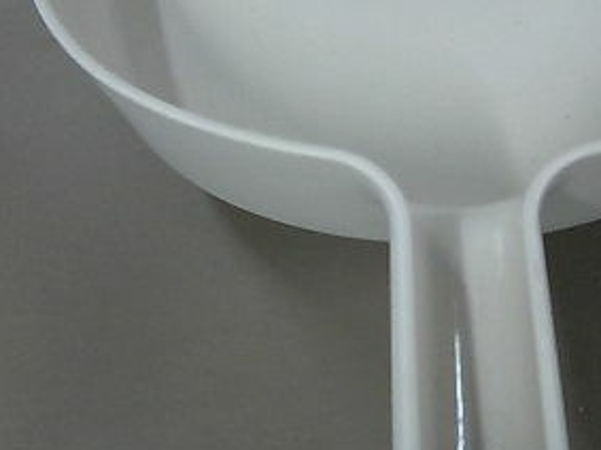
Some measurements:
What is the depth value of the point at (238, 340)? -> 29.4 cm
farther from camera: the point at (527, 374) or the point at (396, 111)? -> the point at (396, 111)
Taking depth into account, what's the distance between the point at (238, 340) and the point at (26, 321)? -> 6.5 cm
please estimate depth for the point at (26, 321) -> 30.7 cm
How far is the point at (527, 374) located from the point at (396, 111)? -> 13.1 cm
What's the distance to the point at (425, 75) from the camera position? -> 29.7 cm
Along the viewing direction, how far away is the point at (555, 279)? -> 28.1 cm
